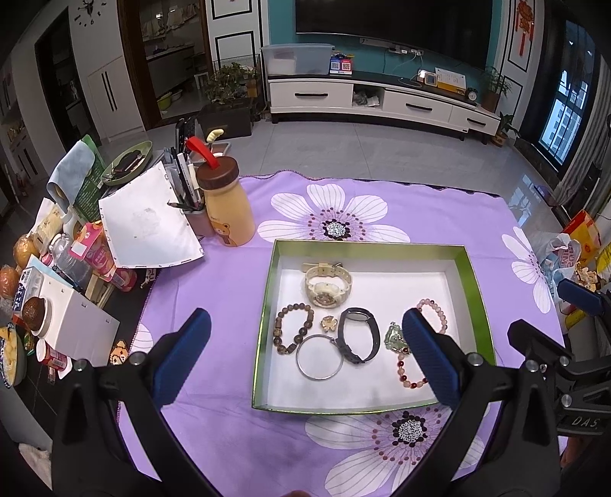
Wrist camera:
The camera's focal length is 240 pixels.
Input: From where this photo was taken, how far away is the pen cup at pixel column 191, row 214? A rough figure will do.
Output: That's 35 cm.
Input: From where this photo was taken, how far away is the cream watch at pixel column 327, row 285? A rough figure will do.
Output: That's 29 cm.
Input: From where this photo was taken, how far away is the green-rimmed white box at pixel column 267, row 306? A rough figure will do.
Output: That's 26 cm.
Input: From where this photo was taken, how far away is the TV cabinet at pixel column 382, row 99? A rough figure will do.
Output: That's 146 cm.
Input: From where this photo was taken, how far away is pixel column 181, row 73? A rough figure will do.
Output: That's 233 cm.
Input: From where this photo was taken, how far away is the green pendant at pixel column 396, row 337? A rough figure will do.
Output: That's 28 cm.
